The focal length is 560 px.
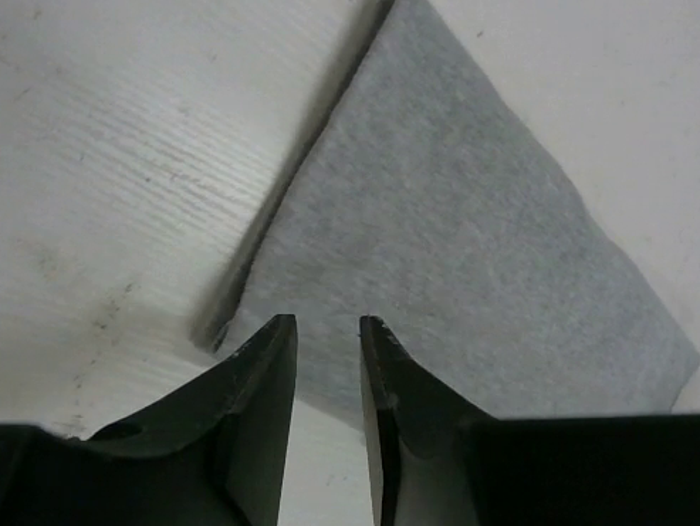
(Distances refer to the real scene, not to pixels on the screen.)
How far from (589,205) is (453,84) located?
0.464ft

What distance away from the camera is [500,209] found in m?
0.277

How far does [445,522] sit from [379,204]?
0.600ft

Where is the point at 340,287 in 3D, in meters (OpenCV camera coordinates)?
(-0.004, 0.010, 0.218)

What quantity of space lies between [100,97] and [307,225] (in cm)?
8.1

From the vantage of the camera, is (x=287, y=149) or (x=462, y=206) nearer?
(x=287, y=149)

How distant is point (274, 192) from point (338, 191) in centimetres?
2.9

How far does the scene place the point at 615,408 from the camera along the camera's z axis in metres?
0.379

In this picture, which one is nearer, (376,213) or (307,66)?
(307,66)

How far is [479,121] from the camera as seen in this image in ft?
0.865

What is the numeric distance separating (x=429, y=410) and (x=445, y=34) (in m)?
0.202

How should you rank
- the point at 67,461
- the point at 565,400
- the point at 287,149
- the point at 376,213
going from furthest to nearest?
the point at 565,400 > the point at 376,213 > the point at 287,149 > the point at 67,461

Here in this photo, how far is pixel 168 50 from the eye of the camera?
0.169 m

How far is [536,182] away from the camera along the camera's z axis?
0.292 metres

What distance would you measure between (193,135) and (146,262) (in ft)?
0.140

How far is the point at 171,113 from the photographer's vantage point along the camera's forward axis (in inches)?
6.72

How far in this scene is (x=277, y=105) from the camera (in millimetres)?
195

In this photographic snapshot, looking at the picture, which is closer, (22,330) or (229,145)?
(22,330)

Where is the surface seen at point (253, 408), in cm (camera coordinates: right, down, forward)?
(-1.6, 2.5, 9.4)

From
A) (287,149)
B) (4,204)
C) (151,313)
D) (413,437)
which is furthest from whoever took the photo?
(287,149)

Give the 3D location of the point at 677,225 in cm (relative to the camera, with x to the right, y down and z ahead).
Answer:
(25.5, -2.9, 43.0)

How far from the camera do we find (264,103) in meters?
0.191

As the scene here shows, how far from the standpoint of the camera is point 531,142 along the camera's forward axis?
11.41 inches
